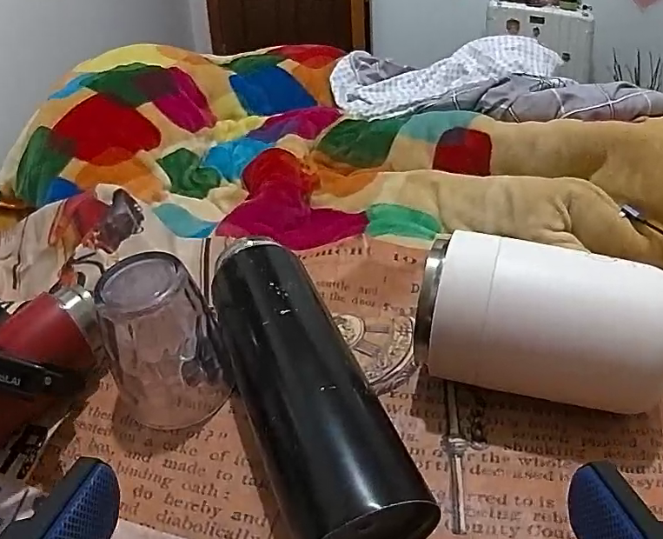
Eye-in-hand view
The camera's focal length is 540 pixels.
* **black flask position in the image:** (321, 402)
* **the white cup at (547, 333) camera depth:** 9.6 inches
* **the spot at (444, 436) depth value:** 10.8 inches
